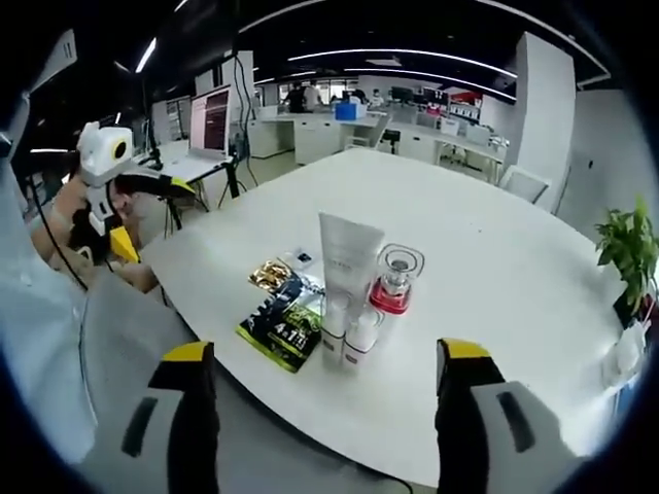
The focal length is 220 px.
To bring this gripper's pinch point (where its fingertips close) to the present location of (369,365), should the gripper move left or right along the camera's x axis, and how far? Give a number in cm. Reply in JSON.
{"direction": "right", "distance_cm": 4.4}

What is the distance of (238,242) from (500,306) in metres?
0.565

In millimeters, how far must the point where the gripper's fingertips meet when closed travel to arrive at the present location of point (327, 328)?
82

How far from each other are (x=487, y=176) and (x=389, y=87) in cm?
310.6

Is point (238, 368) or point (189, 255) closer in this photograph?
point (238, 368)

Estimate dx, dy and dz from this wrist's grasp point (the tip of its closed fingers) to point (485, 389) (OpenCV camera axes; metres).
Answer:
(0.047, -0.003, -0.077)

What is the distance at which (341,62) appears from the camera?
3.833 meters

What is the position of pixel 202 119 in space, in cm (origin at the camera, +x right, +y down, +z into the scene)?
(-44.1, -45.3, 58.1)

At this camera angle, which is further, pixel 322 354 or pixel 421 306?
pixel 421 306

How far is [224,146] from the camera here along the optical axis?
0.546 metres

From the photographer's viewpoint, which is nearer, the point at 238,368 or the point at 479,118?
the point at 238,368

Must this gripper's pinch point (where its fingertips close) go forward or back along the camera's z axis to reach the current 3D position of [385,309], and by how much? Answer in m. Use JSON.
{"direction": "forward", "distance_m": 0.057}

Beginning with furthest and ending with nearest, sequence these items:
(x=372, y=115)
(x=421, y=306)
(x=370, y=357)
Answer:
(x=372, y=115) > (x=421, y=306) > (x=370, y=357)

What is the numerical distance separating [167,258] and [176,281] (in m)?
0.100

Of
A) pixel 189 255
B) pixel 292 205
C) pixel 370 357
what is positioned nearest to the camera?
pixel 370 357

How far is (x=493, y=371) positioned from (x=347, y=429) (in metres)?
0.205

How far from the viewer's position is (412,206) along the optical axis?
0.590 metres

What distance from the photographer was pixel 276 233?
48.9 centimetres

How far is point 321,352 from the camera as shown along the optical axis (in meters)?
0.268

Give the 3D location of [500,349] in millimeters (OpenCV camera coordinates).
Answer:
(279, 164, 236)

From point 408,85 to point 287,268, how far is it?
553.9 cm

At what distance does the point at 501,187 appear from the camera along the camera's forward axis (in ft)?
2.695

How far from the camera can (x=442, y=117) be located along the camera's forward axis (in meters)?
2.143

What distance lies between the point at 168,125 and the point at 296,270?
5569 mm

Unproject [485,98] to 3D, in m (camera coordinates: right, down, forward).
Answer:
(3.628, -3.418, 3.057)

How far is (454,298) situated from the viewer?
329mm

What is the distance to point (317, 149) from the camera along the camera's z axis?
275.8 centimetres
